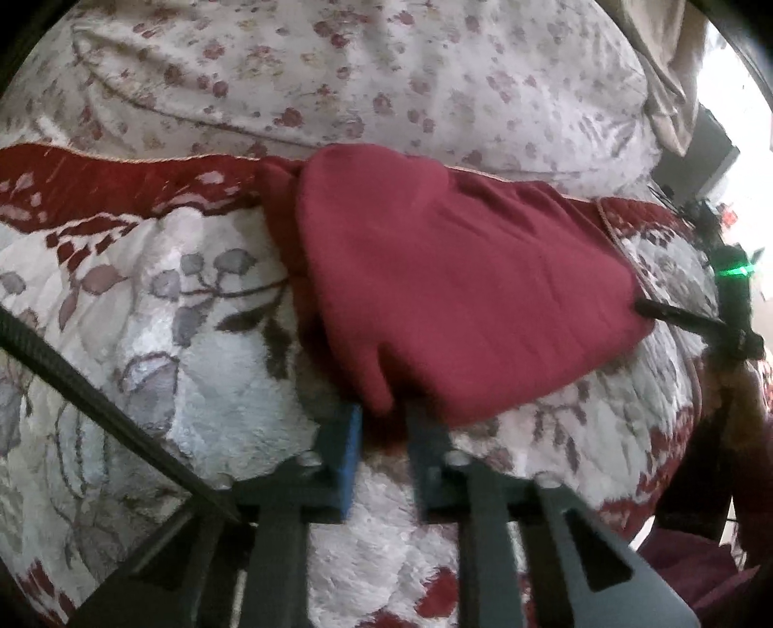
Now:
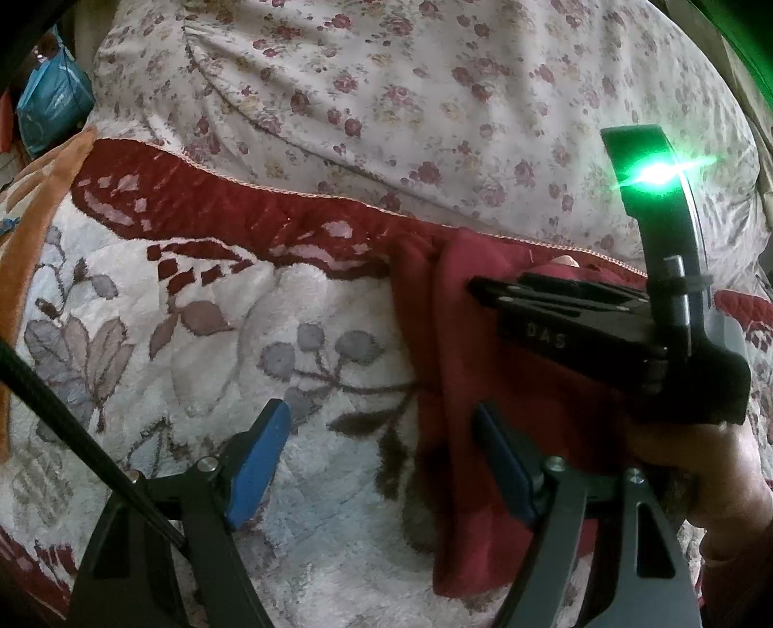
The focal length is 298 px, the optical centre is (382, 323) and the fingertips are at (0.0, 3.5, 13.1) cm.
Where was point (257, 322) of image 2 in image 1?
[145, 262]
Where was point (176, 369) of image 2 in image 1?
[82, 329]
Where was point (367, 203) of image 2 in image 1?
[237, 155]
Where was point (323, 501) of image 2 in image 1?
[222, 397]
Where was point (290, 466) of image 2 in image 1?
[187, 373]
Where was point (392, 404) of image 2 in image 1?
[268, 299]
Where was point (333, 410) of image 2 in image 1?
[217, 315]
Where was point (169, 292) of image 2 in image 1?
[69, 270]
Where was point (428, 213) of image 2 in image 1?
[293, 153]
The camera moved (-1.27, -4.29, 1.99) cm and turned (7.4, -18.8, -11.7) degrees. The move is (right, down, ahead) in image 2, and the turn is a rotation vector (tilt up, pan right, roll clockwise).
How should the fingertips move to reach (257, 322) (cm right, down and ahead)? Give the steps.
Match in image 1: (145, 262)
Lens distortion: too large to triangulate
Depth ≈ 17.5 cm
Right of the camera ≈ -7.8 cm
Down from the camera ≈ -0.1 cm
From the fingertips = (right, down, depth) − fingertips = (-7.8, -0.1, 17.5) − (0.0, 3.5, 13.1) = (-7.8, -3.6, 4.4) cm
Between the fingers? no
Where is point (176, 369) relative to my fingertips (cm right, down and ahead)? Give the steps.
Match in image 1: (82, 329)
Lens distortion: too large to triangulate
Depth ≈ 16.0 cm
Right of the camera ≈ -13.6 cm
Down from the camera ≈ 3.0 cm
From the fingertips = (right, down, depth) − fingertips = (-13.6, 3.0, 16.0) − (0.0, 3.5, 13.1) = (-13.6, -0.5, 2.9) cm
Between the fingers? no
